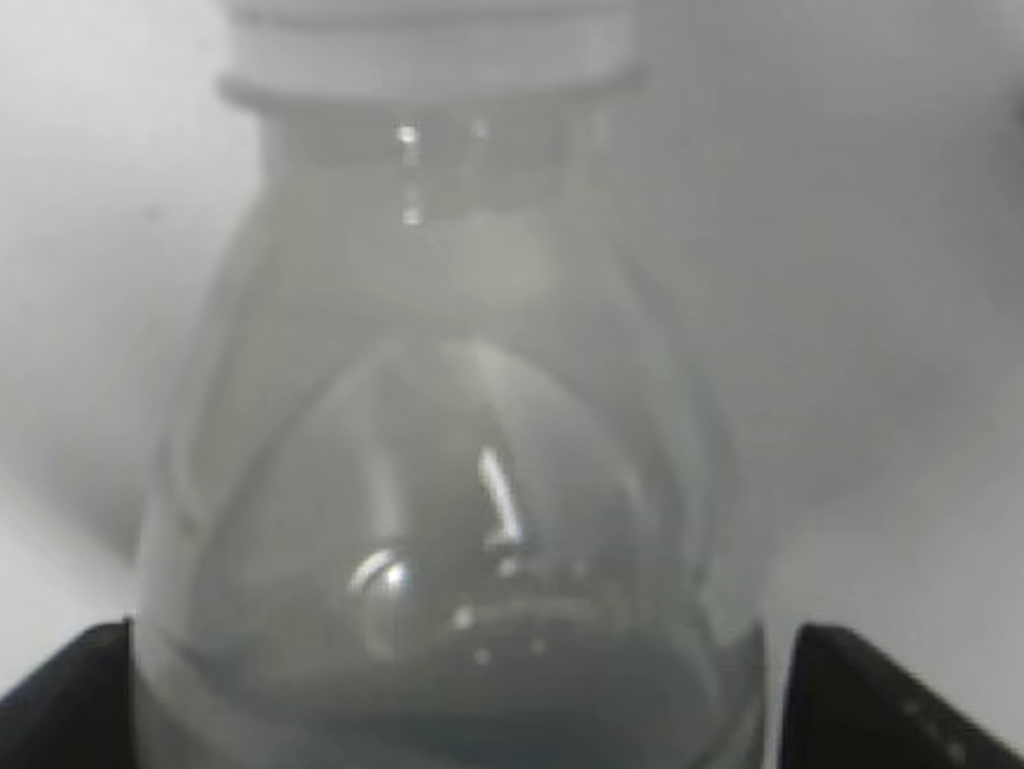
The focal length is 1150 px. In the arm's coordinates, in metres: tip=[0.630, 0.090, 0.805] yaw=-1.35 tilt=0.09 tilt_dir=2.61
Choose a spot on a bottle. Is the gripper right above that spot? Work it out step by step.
Bottle: pixel (441, 584)
Going straight down, the gripper lands at: (467, 647)
Gap right in the picture ≈ -0.004 m
Gap up in the picture ≈ 0.005 m
Picture right, in the arm's axes = (cos(yaw), sin(yaw)) = (cos(-1.35), sin(-1.35)) = (0.219, -0.976)
Picture up, in the arm's axes = (-sin(yaw), cos(yaw)) = (0.976, 0.219)
Move = gap right * picture right + gap up * picture up = -0.004 * (0.219, -0.976) + 0.005 * (0.976, 0.219) = (0.004, 0.005) m
Goal = tip + move = (0.630, 0.090) + (0.004, 0.005) = (0.634, 0.095) m
Length of the move = sqrt(0.004^2 + 0.005^2) = 0.006 m
Lined up (within 0.02 m)? 0.006 < 0.02, so yes
